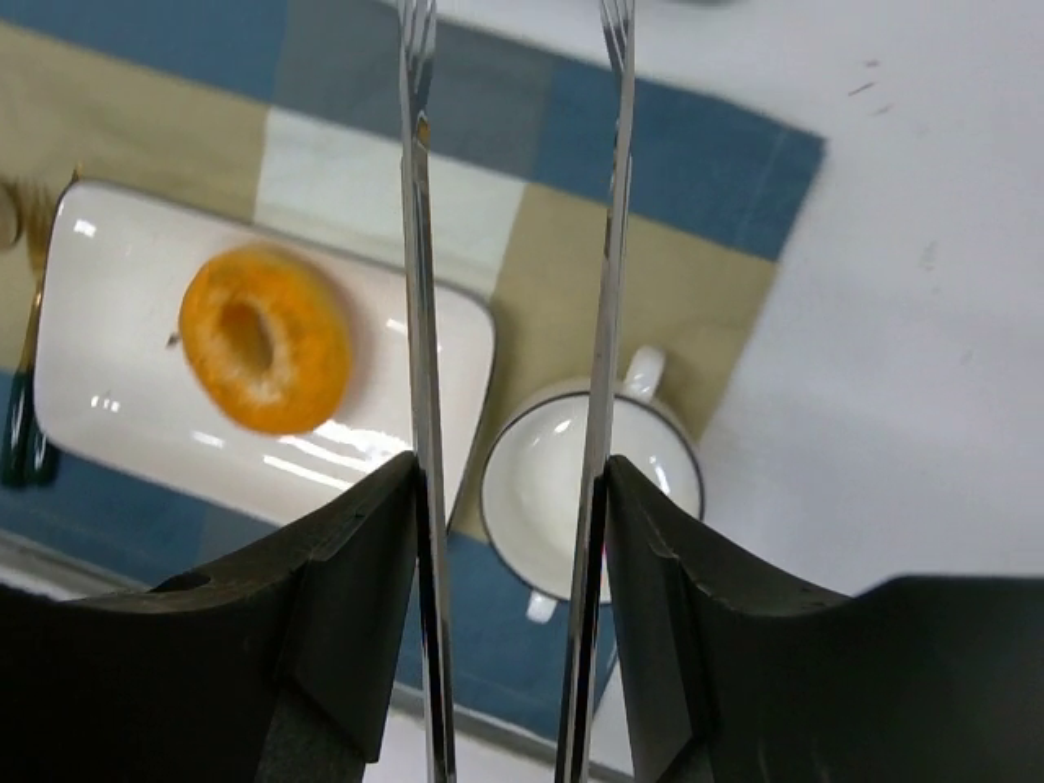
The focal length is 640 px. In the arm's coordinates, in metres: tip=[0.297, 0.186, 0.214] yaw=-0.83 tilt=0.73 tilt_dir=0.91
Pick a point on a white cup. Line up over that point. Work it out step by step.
White cup: at (530, 473)
Going straight down, the gripper lands at: (582, 366)
Offset right in the image: about -0.025 m
Offset up in the image: about -0.056 m
Image right, in the arm's axes = (cos(yaw), sin(yaw)) = (cos(-0.83), sin(-0.83)) = (0.675, -0.738)
Image up, in the arm's axes = (-sin(yaw), cos(yaw)) = (0.738, 0.675)
Move = offset right * image right + offset up * image up = -0.025 * (0.675, -0.738) + (-0.056) * (0.738, 0.675) = (-0.058, -0.019) m
Goal = tip + move = (0.297, 0.186) + (-0.058, -0.019) = (0.239, 0.167) m
Distance to move = sqrt((-0.058)^2 + (-0.019)^2) = 0.061 m
Already lined up (within 0.02 m)? 0.061 >= 0.02, so no
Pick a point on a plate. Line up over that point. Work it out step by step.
Plate: at (121, 400)
Going straight down, the gripper lands at: (582, 366)
Offset right in the image: about -0.269 m
Offset up in the image: about -0.024 m
Image right, in the arm's axes = (cos(yaw), sin(yaw)) = (cos(-0.83), sin(-0.83)) = (0.675, -0.738)
Image up, in the arm's axes = (-sin(yaw), cos(yaw)) = (0.738, 0.675)
Move = offset right * image right + offset up * image up = -0.269 * (0.675, -0.738) + (-0.024) * (0.738, 0.675) = (-0.199, 0.182) m
Goal = tip + move = (0.297, 0.186) + (-0.199, 0.182) = (0.098, 0.368) m
Distance to move = sqrt((-0.199)^2 + 0.182^2) = 0.270 m
Already lined up (within 0.02 m)? 0.270 >= 0.02, so no
